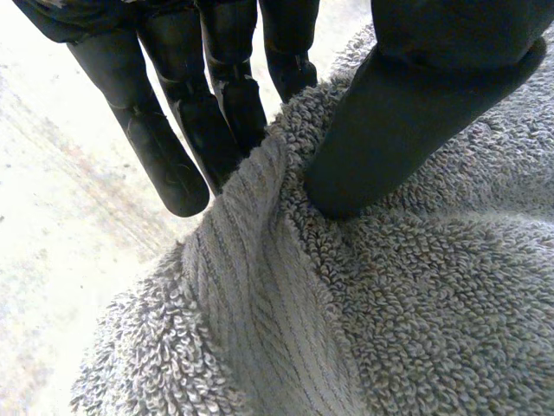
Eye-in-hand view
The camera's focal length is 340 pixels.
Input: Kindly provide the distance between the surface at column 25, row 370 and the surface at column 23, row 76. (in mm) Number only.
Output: 507
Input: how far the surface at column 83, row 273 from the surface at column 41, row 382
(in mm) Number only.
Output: 183
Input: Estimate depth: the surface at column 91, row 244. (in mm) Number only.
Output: 618
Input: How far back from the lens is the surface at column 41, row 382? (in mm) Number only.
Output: 555
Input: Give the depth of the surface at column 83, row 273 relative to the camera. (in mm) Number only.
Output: 606
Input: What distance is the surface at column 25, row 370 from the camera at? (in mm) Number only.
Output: 548
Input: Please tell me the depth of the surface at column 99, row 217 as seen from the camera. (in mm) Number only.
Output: 632
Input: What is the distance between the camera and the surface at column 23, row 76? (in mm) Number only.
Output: 607
